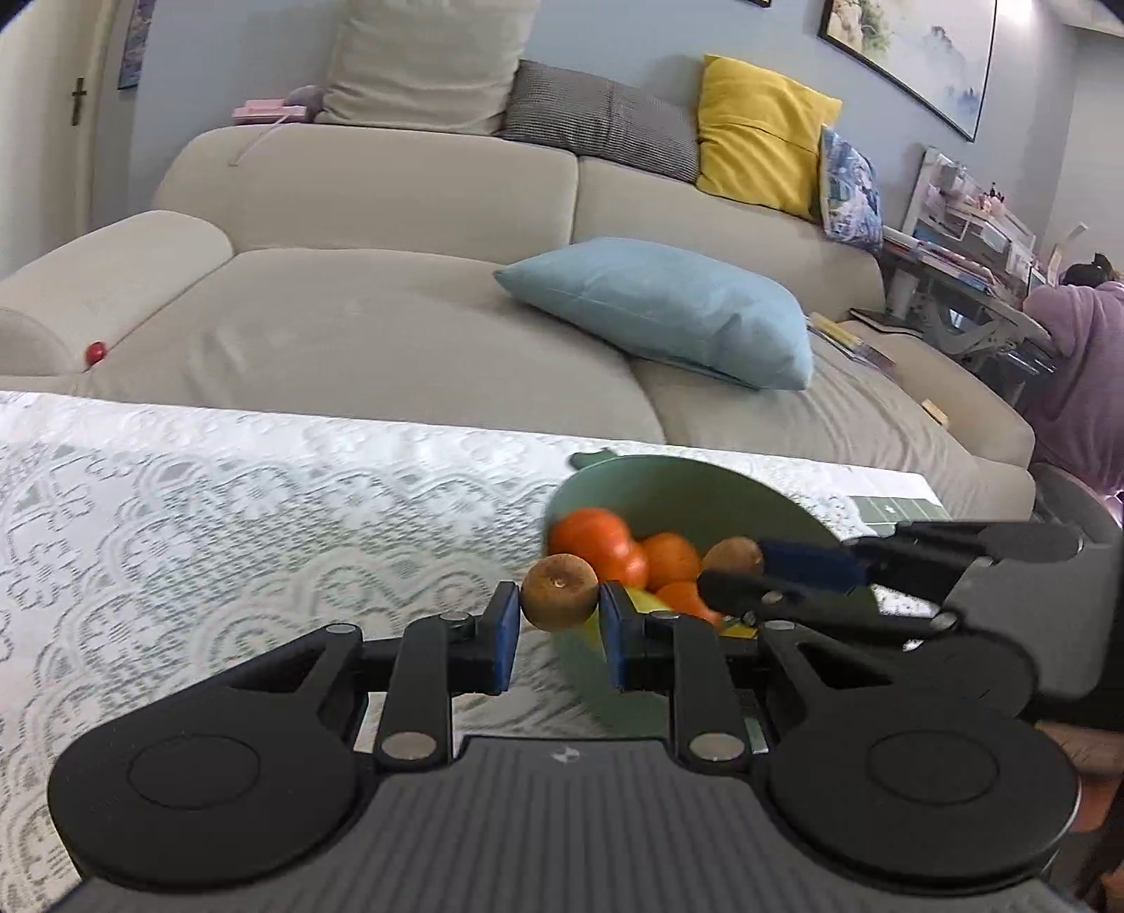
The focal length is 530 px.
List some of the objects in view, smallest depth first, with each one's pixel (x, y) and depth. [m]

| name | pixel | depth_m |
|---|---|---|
| orange fruit | [738, 555] | 0.213 |
| orange fruit | [598, 536] | 0.259 |
| orange fruit | [631, 570] | 0.269 |
| orange fruit | [683, 597] | 0.285 |
| orange fruit | [671, 558] | 0.319 |
| green bowl | [705, 503] | 0.345 |
| beige cushion | [381, 335] | 0.583 |
| light blue pillow | [678, 307] | 0.658 |
| beige cushion | [849, 413] | 0.733 |
| beige sofa | [330, 270] | 0.754 |
| beige cushion | [982, 421] | 0.878 |
| beige cushion | [449, 65] | 0.903 |
| dark striped pillow | [582, 114] | 1.017 |
| beige cushion | [491, 199] | 1.018 |
| yellow pillow | [760, 128] | 1.075 |
| beige cushion | [827, 278] | 1.268 |

